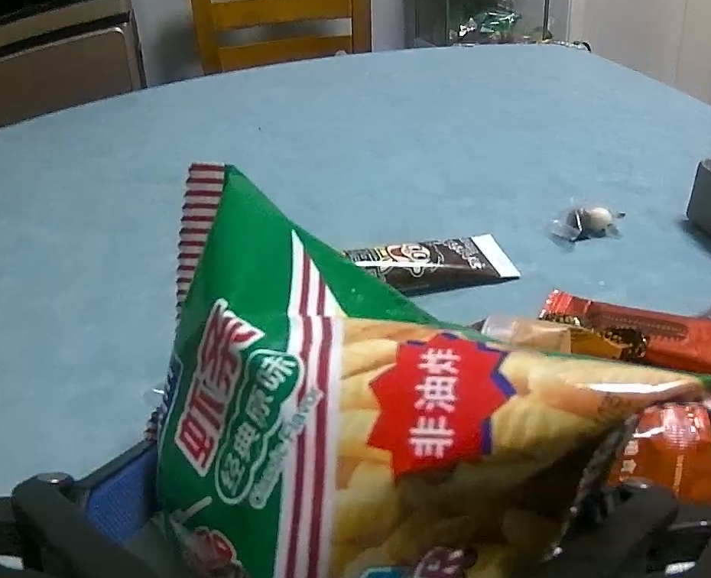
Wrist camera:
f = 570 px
> Verify: pixel (x=400, y=182) has smaller depth from the camera than pixel (x=324, y=465).
a: Yes
b: No
b
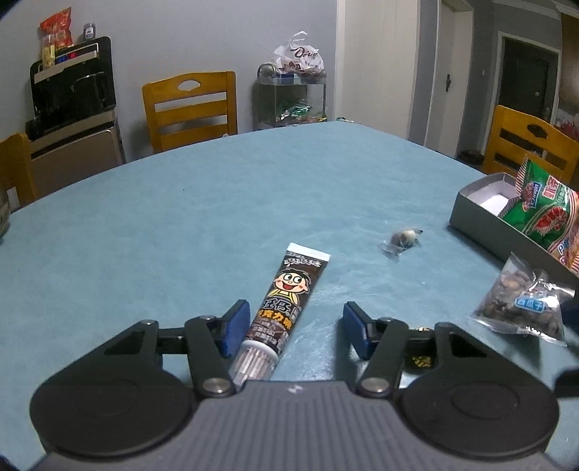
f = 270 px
> Verify: pixel (x=365, y=301) has smaller depth from the camera than pixel (x=201, y=21).
a: Yes
b: No
a
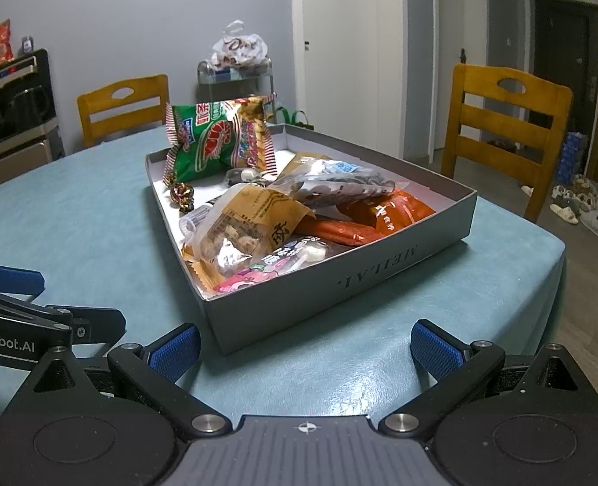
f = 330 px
> Verify: pixel (x=281, y=237) has smaller depth from the camera than pixel (x=417, y=105).
a: No
b: Yes
b
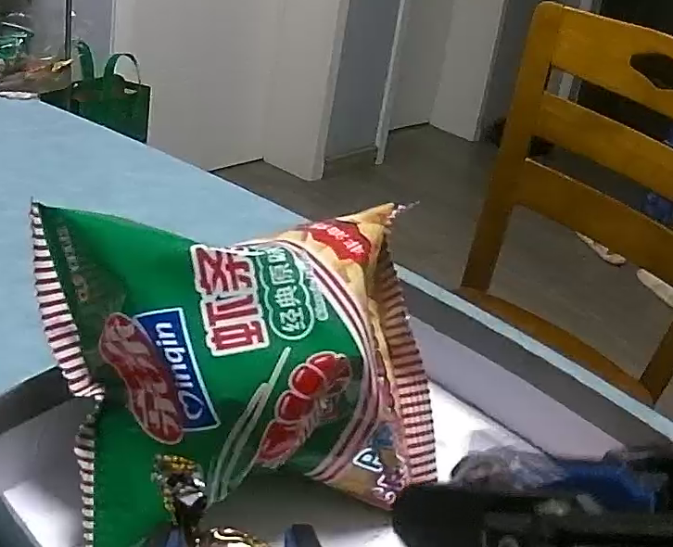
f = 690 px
> Verify: pixel (x=239, y=6) has smaller depth from the camera than pixel (x=299, y=171).
a: No
b: Yes
b
